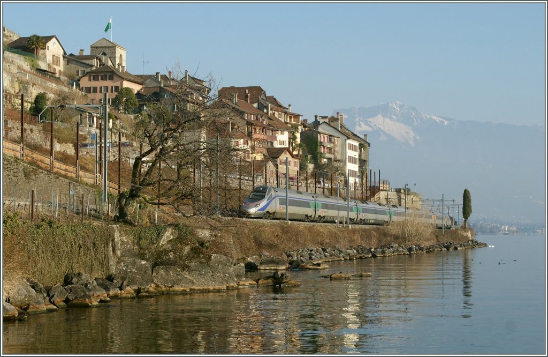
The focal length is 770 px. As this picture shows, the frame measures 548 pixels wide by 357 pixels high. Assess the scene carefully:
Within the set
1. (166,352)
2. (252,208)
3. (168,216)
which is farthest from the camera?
(252,208)

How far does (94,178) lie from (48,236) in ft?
73.9

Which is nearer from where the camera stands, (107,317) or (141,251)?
(107,317)

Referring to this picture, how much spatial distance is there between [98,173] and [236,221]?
34.4 ft

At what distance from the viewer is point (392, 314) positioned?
28.0 m

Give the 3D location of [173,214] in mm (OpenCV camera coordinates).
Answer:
(-6118, 2170, 47188)

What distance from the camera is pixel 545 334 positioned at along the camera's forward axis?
24359mm

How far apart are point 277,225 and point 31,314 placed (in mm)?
37615

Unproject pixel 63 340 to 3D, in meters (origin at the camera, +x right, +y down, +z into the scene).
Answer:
(-5.82, 4.47, 21.38)

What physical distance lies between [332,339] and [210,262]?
13.8m

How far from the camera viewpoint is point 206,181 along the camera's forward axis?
46219mm

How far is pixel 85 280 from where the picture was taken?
29875 millimetres

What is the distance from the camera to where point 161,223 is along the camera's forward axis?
1706 inches

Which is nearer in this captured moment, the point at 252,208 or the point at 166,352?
the point at 166,352

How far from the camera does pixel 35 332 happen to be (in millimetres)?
22359

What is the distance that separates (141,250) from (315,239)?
34468 millimetres

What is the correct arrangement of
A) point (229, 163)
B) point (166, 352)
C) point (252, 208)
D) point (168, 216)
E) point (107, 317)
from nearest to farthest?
point (166, 352) → point (107, 317) → point (229, 163) → point (168, 216) → point (252, 208)

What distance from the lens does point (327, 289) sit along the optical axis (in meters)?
36.4

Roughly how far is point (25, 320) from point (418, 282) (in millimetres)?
23439

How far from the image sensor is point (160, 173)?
128 feet

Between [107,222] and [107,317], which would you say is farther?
[107,222]

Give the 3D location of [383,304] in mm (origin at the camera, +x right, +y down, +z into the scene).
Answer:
(4408, 5054, 31172)

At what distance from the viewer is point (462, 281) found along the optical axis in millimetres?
43531
